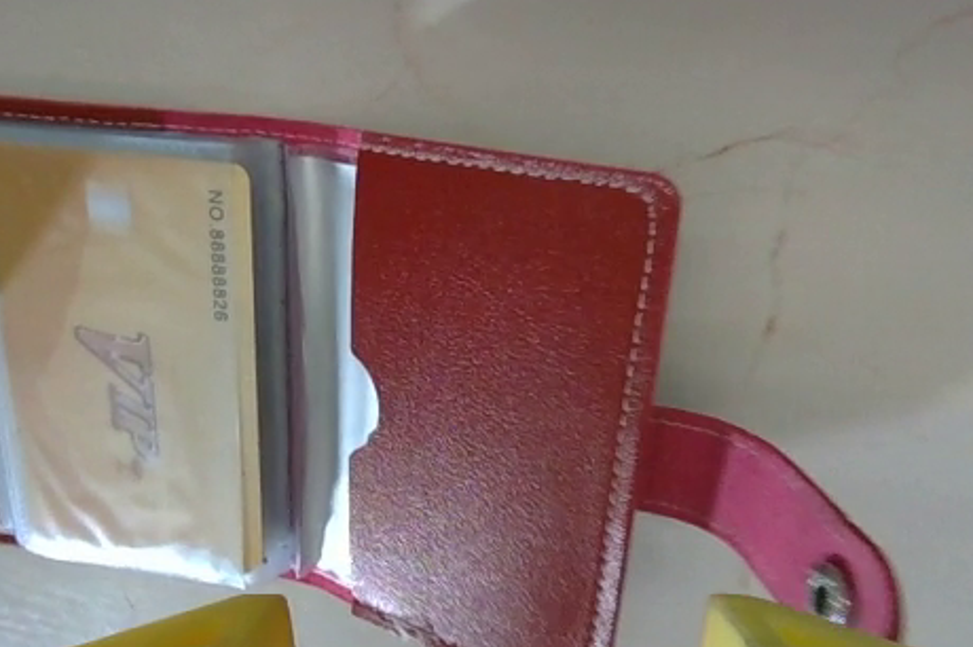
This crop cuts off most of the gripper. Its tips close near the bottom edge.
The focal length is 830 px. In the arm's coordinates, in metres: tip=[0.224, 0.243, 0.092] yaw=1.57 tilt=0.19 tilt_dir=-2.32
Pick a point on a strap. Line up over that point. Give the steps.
Strap: pixel (713, 476)
Where the gripper would land: (544, 417)
Offset right in the image ≈ 0.031 m
Offset up in the image ≈ -0.011 m
Image right, in the arm's axes = (cos(yaw), sin(yaw)) = (cos(1.57), sin(1.57)) = (0.001, 1.000)
Image up, in the arm's axes = (-sin(yaw), cos(yaw)) = (-1.000, 0.001)
Move = offset right × image right + offset up × image up = 0.031 × (0.001, 1.000) + (-0.011) × (-1.000, 0.001) = (0.011, 0.031) m
New position = tip + move = (0.224, 0.243) + (0.011, 0.031) = (0.235, 0.274) m
Distance to move = √(0.011² + 0.031²) = 0.033 m
Lined up to begin with (within 0.02 m)? 0.033 ≥ 0.02, so no
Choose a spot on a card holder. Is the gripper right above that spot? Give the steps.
Card holder: pixel (512, 275)
Where the gripper would land: (544, 417)
Offset right in the image ≈ -0.006 m
Offset up in the image ≈ 0.025 m
Image right, in the arm's axes = (cos(yaw), sin(yaw)) = (cos(1.57), sin(1.57)) = (0.001, 1.000)
Image up, in the arm's axes = (-sin(yaw), cos(yaw)) = (-1.000, 0.001)
Move = offset right × image right + offset up × image up = -0.006 × (0.001, 1.000) + 0.025 × (-1.000, 0.001) = (-0.025, -0.006) m
New position = tip + move = (0.224, 0.243) + (-0.025, -0.006) = (0.199, 0.237) m
Distance to move = √((-0.025)² + (-0.006)²) = 0.026 m
Lined up (within 0.02 m)? 0.026 ≥ 0.02, so no
